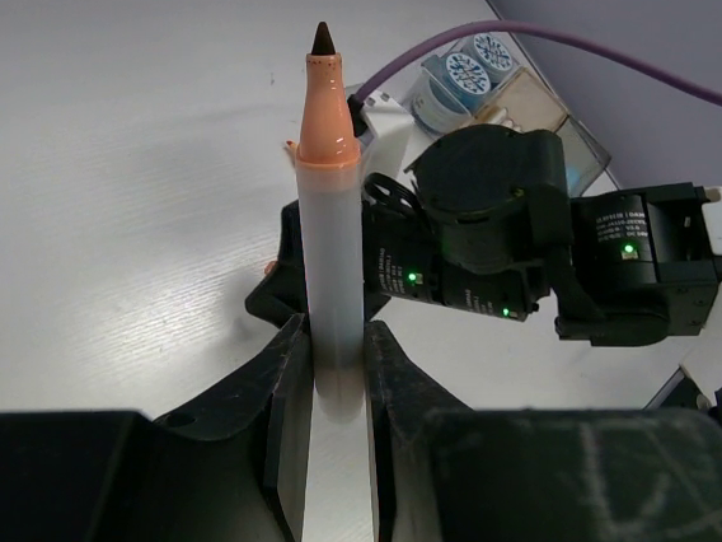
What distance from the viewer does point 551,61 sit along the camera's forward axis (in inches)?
31.58

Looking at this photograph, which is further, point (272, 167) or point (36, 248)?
point (272, 167)

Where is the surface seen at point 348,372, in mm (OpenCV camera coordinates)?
(-2, 20, 99)

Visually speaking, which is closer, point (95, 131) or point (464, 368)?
point (95, 131)

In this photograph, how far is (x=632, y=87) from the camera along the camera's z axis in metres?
0.73

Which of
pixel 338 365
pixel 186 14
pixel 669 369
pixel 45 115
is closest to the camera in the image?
pixel 338 365

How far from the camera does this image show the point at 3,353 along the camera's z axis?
1.037 ft

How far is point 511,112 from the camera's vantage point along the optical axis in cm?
66.1

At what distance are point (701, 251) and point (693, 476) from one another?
0.26 m

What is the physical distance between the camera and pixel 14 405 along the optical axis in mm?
308

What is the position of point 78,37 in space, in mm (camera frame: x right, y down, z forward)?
(-249, -206, 434)

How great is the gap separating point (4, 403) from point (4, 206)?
141 mm

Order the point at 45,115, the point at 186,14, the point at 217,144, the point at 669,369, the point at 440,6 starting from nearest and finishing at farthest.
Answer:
the point at 45,115, the point at 217,144, the point at 186,14, the point at 669,369, the point at 440,6

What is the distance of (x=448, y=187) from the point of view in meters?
0.23

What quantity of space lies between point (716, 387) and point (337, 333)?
694 mm

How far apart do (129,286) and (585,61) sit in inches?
28.86

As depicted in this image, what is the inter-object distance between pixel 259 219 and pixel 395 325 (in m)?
0.16

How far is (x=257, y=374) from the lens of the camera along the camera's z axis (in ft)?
0.32

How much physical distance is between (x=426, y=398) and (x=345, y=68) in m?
0.55

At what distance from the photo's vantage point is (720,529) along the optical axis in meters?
0.03

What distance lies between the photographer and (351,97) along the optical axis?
0.965ft

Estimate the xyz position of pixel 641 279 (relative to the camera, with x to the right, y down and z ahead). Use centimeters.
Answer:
(14.0, 0.4, 24.7)

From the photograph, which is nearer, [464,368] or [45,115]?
[45,115]
